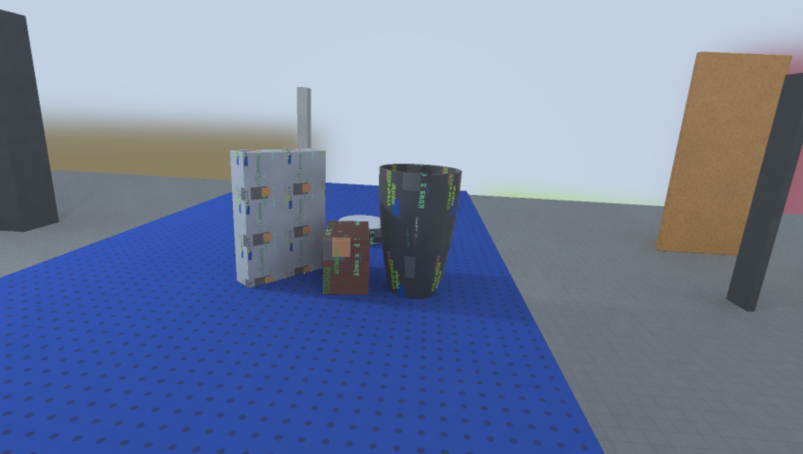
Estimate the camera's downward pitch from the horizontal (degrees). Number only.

15

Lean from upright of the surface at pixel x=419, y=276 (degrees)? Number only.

10

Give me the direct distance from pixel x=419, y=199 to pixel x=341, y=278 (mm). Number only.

136

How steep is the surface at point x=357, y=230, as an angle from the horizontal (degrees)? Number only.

0

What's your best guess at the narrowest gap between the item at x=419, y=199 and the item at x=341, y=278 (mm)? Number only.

14

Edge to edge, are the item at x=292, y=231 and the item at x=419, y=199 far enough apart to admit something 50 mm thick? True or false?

True

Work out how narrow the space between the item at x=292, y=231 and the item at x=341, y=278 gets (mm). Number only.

4

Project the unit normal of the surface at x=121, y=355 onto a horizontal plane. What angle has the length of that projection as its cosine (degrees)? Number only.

90

